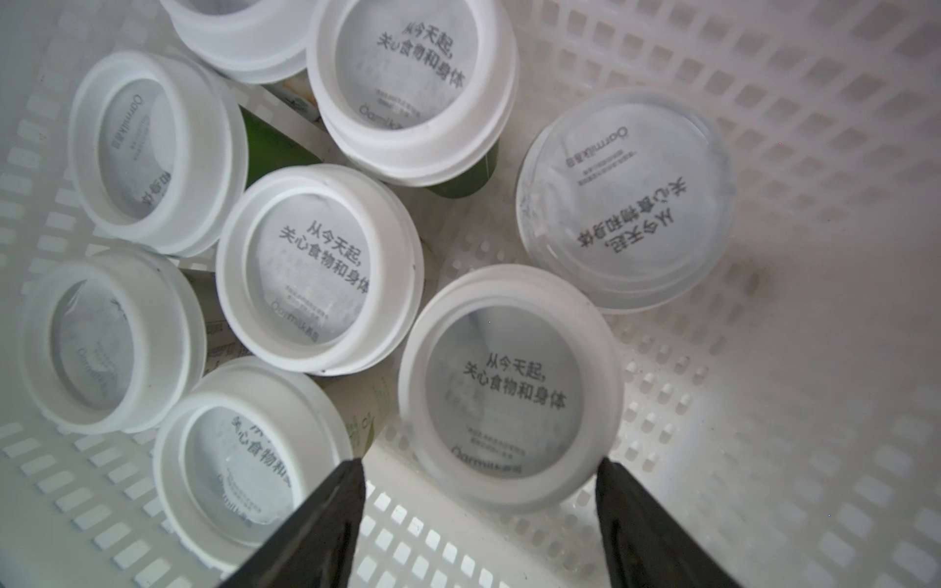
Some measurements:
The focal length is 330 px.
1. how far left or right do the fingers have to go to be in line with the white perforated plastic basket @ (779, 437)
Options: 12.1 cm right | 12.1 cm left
12.1 cm right
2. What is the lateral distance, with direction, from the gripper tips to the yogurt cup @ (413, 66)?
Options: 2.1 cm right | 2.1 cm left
2.1 cm left
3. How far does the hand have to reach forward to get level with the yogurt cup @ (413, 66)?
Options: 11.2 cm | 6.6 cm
6.6 cm
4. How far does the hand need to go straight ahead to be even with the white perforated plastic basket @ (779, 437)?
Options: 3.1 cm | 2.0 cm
3.1 cm
